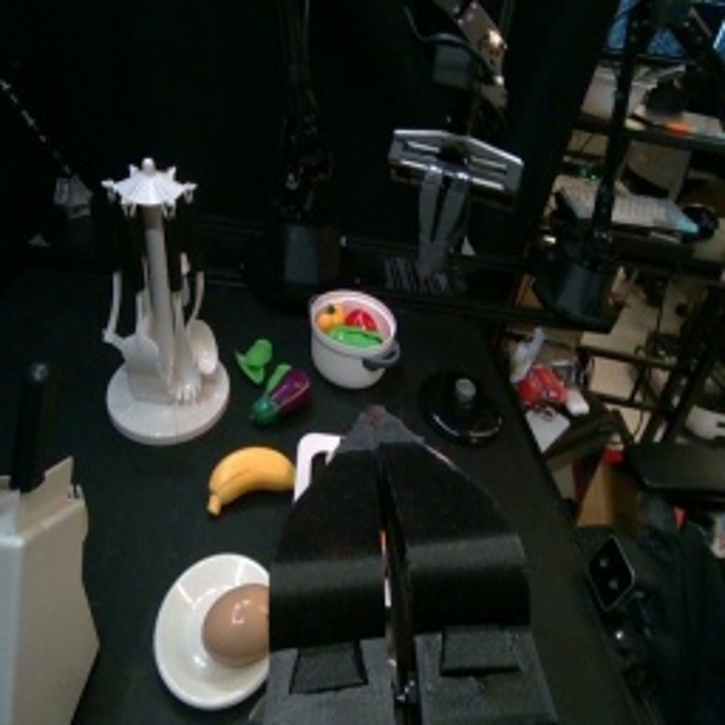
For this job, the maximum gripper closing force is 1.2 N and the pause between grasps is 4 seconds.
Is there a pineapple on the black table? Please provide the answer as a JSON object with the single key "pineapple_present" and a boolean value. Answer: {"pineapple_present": false}
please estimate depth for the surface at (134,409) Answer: approx. 48.7 centimeters
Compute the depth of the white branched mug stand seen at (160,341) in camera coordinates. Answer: approx. 45.6 centimeters
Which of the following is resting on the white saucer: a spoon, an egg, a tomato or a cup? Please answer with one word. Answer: Egg
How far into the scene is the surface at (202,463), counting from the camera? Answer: approx. 47.2 centimeters
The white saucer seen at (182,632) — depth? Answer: approx. 34.2 centimeters
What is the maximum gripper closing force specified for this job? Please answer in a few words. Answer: 1.2 N
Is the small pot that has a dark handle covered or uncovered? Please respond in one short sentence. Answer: The pot is uncovered.
